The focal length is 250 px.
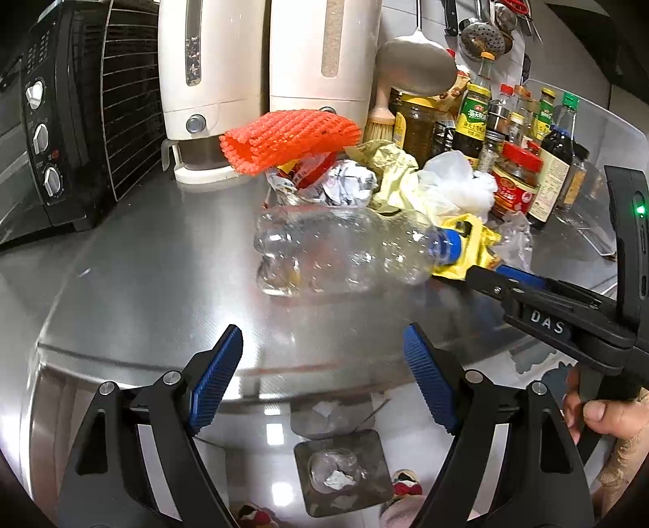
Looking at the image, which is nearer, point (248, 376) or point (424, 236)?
point (248, 376)

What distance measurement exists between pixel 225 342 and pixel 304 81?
0.306 m

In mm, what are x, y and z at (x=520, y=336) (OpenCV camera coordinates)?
(169, 64, 159)

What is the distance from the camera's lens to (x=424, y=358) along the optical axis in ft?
0.290

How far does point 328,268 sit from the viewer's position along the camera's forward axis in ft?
0.517

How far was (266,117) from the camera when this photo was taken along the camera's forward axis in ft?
0.546

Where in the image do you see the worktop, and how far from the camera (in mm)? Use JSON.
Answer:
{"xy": [142, 284], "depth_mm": 175}

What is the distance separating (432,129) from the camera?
33.6 centimetres

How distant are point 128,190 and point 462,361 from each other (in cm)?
49.1

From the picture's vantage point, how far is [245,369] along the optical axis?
136mm

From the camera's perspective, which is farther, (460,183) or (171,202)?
(171,202)

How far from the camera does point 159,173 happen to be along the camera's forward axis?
14.13 inches

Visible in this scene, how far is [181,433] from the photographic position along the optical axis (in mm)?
47

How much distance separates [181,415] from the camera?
5.7 centimetres

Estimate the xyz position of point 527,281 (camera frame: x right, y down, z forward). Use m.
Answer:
(0.167, 0.016, 0.155)

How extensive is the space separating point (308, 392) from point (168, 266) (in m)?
0.164

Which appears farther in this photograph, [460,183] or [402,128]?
[402,128]

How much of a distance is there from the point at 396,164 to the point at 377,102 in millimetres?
196
